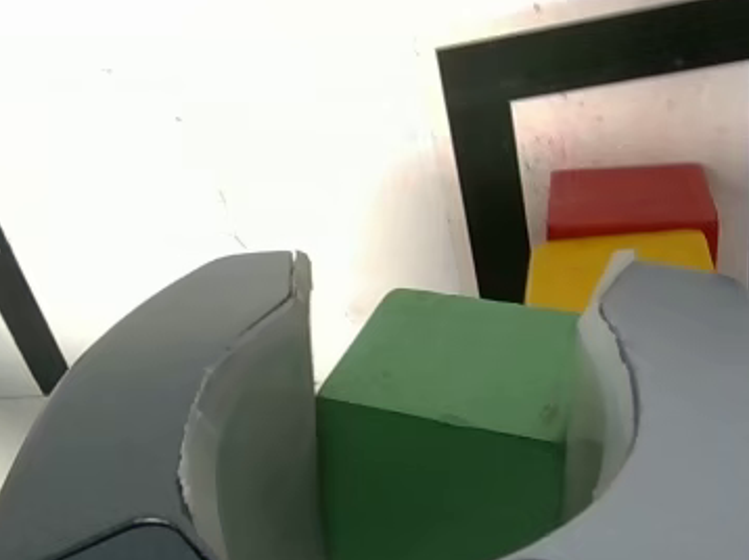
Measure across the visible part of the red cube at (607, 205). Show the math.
Physical size ≈ 4.1 cm
Edge pixels: (548, 201), (715, 213)
Size in the image = √((715 - 548)² + (213 - 201)²) = 167 px
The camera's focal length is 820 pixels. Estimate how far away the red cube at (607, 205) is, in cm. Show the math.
Distance from the camera = focal length · physical size / size in the image = 820 · 4.1 / 167 = 20.1 cm
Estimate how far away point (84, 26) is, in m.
0.251
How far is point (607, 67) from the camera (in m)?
0.218
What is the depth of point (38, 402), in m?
0.350
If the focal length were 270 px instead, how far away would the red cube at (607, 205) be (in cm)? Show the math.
Distance from the camera = focal length · physical size / size in the image = 270 · 4.1 / 167 = 6.6 cm
